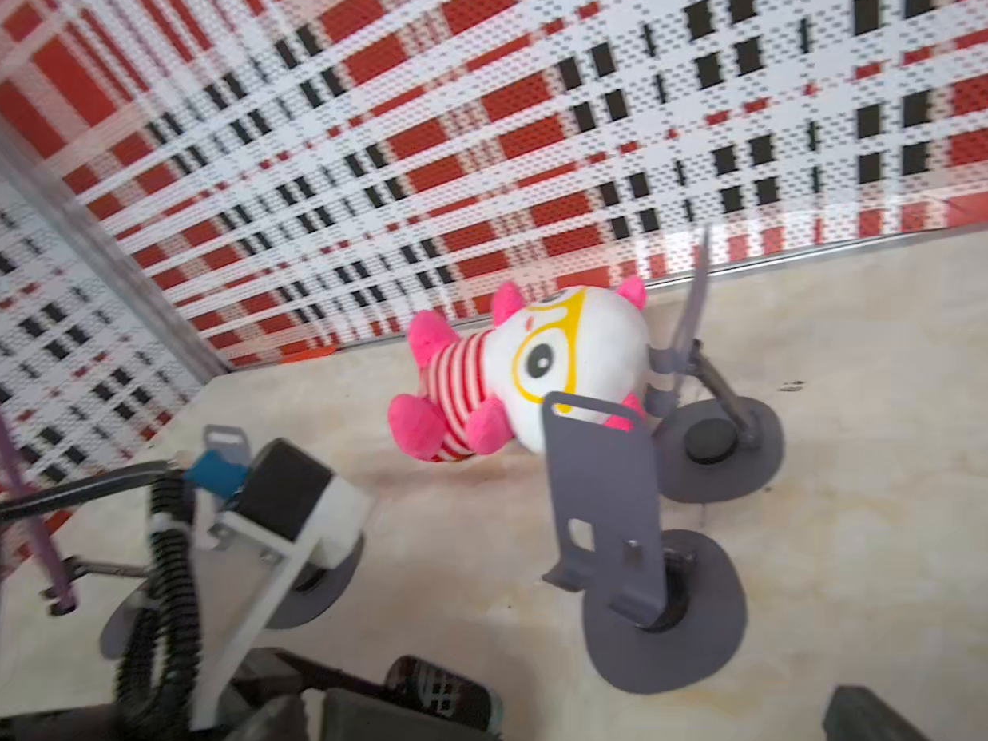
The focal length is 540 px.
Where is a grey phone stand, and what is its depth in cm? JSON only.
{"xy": [656, 580], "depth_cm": 21.3}
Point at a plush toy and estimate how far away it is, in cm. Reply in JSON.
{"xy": [571, 345], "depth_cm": 32.8}
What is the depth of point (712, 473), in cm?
31.5
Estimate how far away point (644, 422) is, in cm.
19.0
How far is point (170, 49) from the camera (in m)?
0.526
